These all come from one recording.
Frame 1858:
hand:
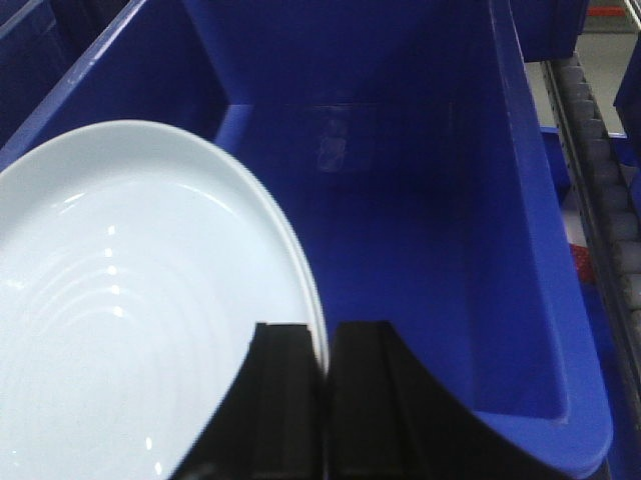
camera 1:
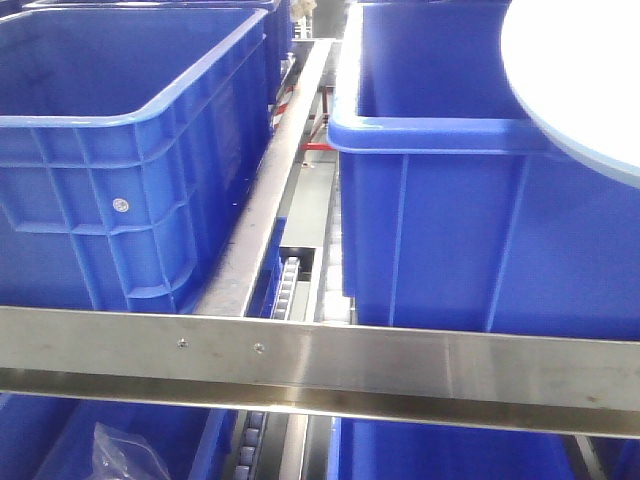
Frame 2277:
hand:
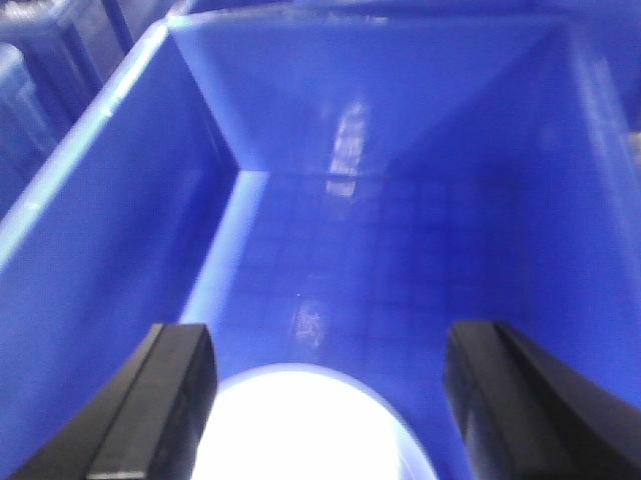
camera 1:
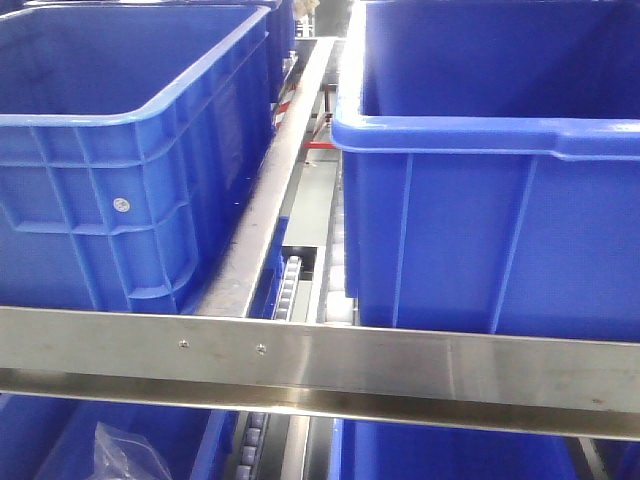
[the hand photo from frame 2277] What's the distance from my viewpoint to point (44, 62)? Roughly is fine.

About 20in.

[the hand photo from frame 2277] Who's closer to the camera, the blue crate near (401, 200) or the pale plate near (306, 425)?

The pale plate.

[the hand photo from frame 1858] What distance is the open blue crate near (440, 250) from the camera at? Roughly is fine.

About 18in.

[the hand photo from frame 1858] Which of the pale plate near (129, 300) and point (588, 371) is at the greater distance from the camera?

Point (588, 371).

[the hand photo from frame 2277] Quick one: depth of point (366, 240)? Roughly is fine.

About 19in.

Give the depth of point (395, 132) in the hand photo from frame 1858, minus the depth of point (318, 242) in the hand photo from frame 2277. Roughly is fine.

4in.

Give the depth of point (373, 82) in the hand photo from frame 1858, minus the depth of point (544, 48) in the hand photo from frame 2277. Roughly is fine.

8in.

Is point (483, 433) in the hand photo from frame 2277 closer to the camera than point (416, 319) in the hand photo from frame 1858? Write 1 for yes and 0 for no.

1

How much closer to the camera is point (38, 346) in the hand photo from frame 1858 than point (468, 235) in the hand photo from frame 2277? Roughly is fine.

12in.

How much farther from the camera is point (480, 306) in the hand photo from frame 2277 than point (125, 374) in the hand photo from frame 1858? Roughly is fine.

10in.

